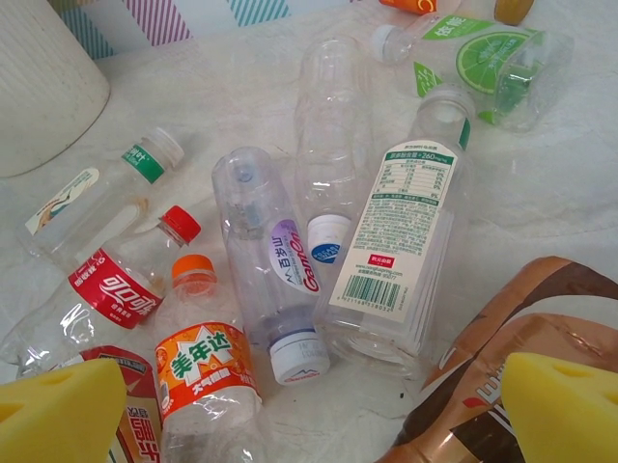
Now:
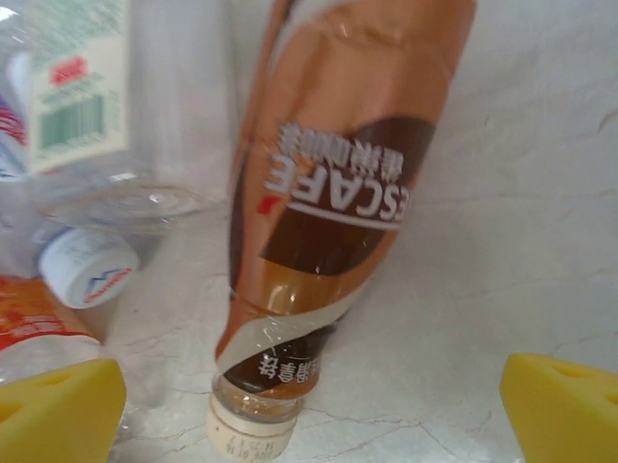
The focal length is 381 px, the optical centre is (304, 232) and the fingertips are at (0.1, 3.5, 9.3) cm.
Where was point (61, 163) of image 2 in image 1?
[355, 308]
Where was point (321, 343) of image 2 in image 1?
out of view
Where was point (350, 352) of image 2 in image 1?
out of view
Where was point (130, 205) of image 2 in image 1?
[356, 341]
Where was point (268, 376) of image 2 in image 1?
out of view
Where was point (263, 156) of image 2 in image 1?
[482, 371]
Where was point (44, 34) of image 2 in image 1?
[372, 232]
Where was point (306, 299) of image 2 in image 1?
out of view
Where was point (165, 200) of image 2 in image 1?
[381, 348]
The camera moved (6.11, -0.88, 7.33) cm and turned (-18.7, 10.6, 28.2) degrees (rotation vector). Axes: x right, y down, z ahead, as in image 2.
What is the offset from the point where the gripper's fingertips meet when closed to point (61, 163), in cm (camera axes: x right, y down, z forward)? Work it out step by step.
In image 1: (355, 308)
Lens distortion: small
Without the rotation = (355, 308) rotated by (18.7, -10.6, -28.2) degrees = (286, 171)
Disparity in x = 286 − 61 = 225 px
Pixels from centre = 286 − 304 = -18 px
Depth = (focal length × move right − pixels from centre × move ahead) ÷ disparity = (381 × 6.11 − (-18) × 7.33) ÷ 225 = (2327.91 − (-131.94)) ÷ 225 = 2459.85 ÷ 225 = 10.9 cm
Right of the camera = (x − centre x) × depth ÷ focal length = (61 − 304) × 10.9 ÷ 381 = -7.0 cm
Down from the camera = (y − centre y) × depth ÷ focal length = (163 − 232) × 10.9 ÷ 381 = -2.0 cm
From the fingertips = (right, down, depth) − fingertips = (-7.0, -2.0, 10.9) − (0.1, 3.5, 9.3) = (-7.1, -5.5, 1.6) cm
Between the fingers? no
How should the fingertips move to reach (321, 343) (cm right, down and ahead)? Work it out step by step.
In image 1: out of view, so can't triangulate
Depth ≈ 12.1 cm
Right of the camera = (x − centre x) × depth ÷ focal length = (321 − 304) × 12.1 ÷ 381 = 0.5 cm
Down from the camera = (y − centre y) × depth ÷ focal length = (343 − 232) × 12.1 ÷ 381 = 3.5 cm
From the fingertips = (right, down, depth) − fingertips = (0.5, 3.5, 12.1) − (0.1, 3.5, 9.3) = (0.4, 0.0, 2.8) cm
Between the fingers? no
